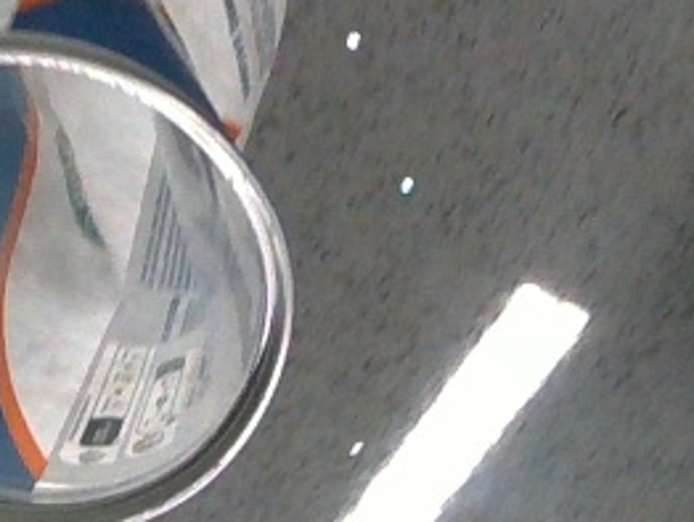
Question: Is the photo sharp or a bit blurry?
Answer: A bit blurry and grainy

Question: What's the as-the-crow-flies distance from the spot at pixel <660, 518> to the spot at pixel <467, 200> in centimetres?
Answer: ~15.2 centimetres

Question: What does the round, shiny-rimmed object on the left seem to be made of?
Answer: It seems to be made of shiny metal or clear material.

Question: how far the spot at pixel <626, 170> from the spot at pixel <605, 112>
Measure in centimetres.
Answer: ~2.2 centimetres

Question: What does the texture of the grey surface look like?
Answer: It is speckled with small darker flecks.

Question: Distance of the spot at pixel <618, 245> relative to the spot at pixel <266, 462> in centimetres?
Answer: ~15.1 centimetres

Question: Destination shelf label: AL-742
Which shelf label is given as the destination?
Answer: The destination shelf label is AL-742.

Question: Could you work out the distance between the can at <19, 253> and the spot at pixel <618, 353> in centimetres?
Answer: ~27.7 centimetres

